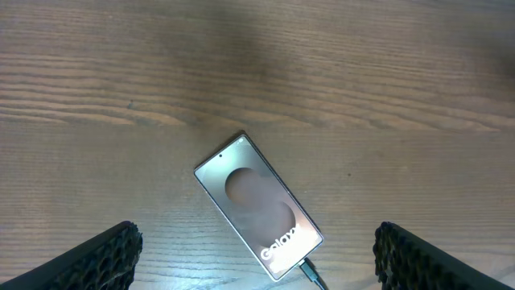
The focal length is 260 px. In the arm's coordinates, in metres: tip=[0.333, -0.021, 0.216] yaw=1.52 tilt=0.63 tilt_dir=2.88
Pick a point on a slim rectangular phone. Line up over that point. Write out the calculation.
Slim rectangular phone: at (270, 221)
Spot straight below the gripper: (230, 202)
Offset right in the image ≈ 0.048 m
Offset up in the image ≈ -0.022 m
Image right, in the arm's axes = (cos(yaw), sin(yaw)) = (cos(1.52), sin(1.52)) = (0.051, 0.999)
Image up, in the arm's axes = (-sin(yaw), cos(yaw)) = (-0.999, 0.051)
Move = offset right × image right + offset up × image up = 0.048 × (0.051, 0.999) + (-0.022) × (-0.999, 0.051) = (0.024, 0.047) m
Goal = tip + move = (0.333, -0.021) + (0.024, 0.047) = (0.357, 0.026) m
Distance to move = √(0.024² + 0.047²) = 0.053 m
Lined up to begin with (within 0.02 m)? 0.053 ≥ 0.02, so no
